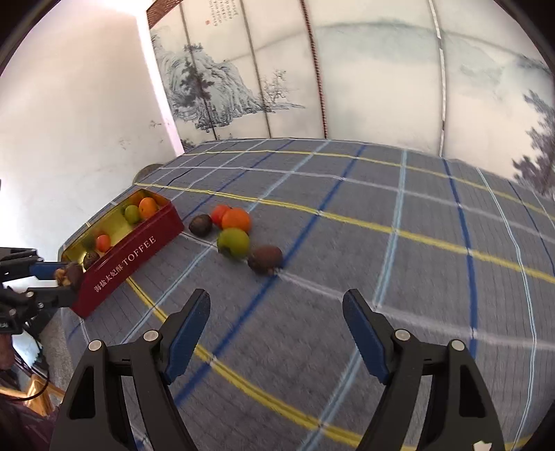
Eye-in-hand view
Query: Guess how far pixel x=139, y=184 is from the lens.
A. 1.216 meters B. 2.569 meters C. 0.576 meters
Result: C.
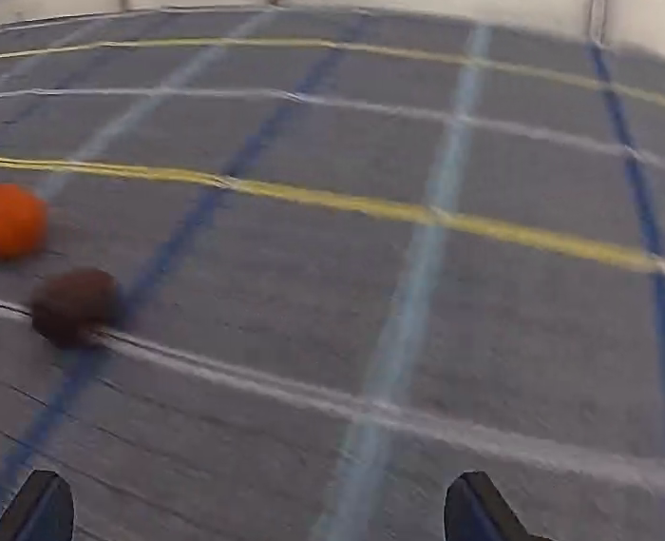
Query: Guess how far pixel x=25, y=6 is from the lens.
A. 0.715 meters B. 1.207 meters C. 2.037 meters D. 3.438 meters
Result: B.
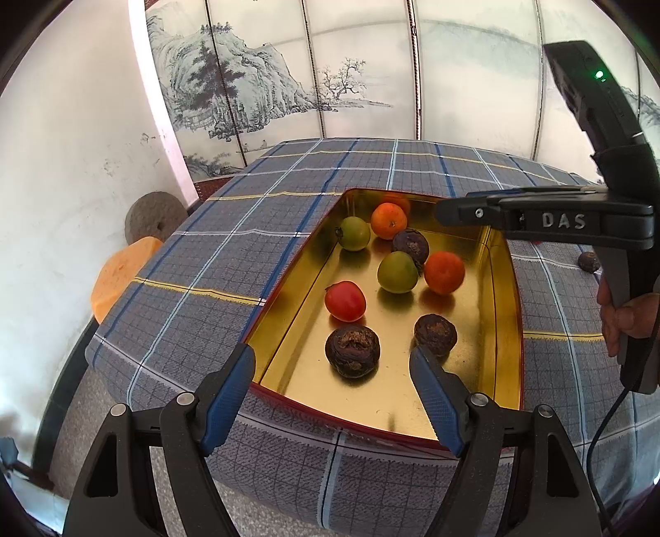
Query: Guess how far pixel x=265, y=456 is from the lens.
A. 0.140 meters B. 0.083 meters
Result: A.
